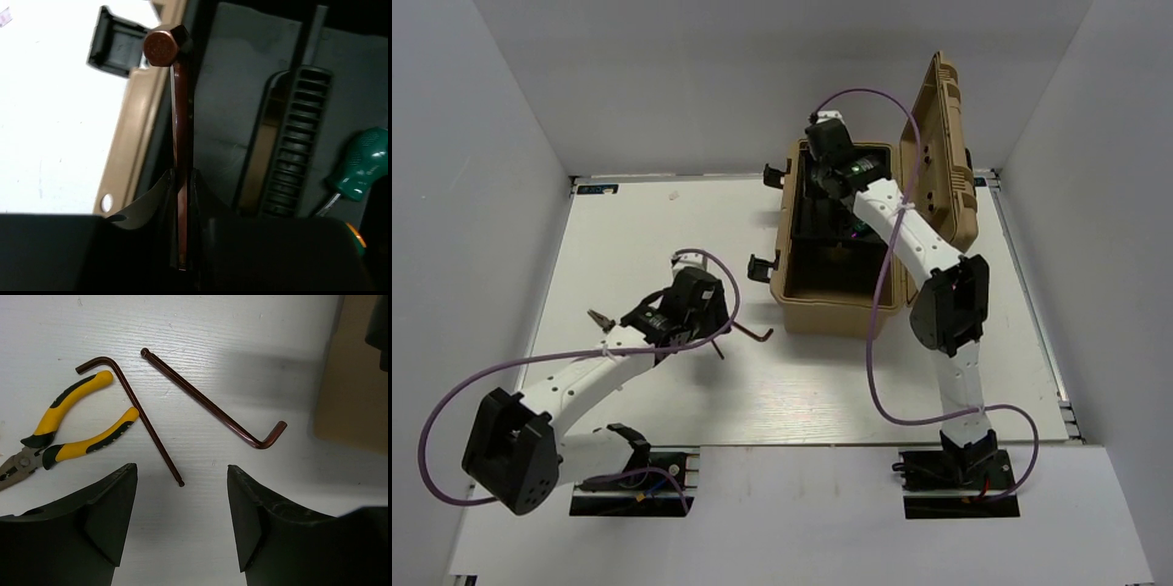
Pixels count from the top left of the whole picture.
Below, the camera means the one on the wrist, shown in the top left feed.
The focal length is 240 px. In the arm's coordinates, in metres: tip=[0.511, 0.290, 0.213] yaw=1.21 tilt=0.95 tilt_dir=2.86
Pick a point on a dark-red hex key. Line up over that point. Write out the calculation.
Dark-red hex key: at (180, 121)
Spot straight below the gripper: (184, 175)
Gap right in the image: about 0.003 m
Gap up in the image: about 0.028 m
Image right, in the arm's axes = (cos(yaw), sin(yaw)) = (cos(1.21), sin(1.21)) = (0.353, 0.936)
Image up, in the arm's axes = (-sin(yaw), cos(yaw)) = (-0.936, 0.353)
Move = gap right * image right + gap up * image up = 0.003 * (0.353, 0.936) + 0.028 * (-0.936, 0.353) = (-0.025, 0.013) m
Target = tip + move = (0.511, 0.290) + (-0.025, 0.013) = (0.486, 0.303) m
Length of the move = sqrt((-0.025)^2 + 0.013^2) = 0.028 m
Lined up before the move (within 0.02 m)? 0.028 >= 0.02, so no
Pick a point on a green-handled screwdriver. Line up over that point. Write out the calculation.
Green-handled screwdriver: at (361, 164)
Spot straight below the gripper: (184, 175)
Gap right in the image: about 0.133 m
Gap up in the image: about 0.008 m
Image right, in the arm's axes = (cos(yaw), sin(yaw)) = (cos(1.21), sin(1.21)) = (0.353, 0.936)
Image up, in the arm's axes = (-sin(yaw), cos(yaw)) = (-0.936, 0.353)
Move = gap right * image right + gap up * image up = 0.133 * (0.353, 0.936) + 0.008 * (-0.936, 0.353) = (0.039, 0.127) m
Target = tip + move = (0.511, 0.290) + (0.039, 0.127) = (0.550, 0.417) m
Length of the move = sqrt(0.039^2 + 0.127^2) = 0.133 m
Lined up before the move (within 0.02 m)? 0.133 >= 0.02, so no
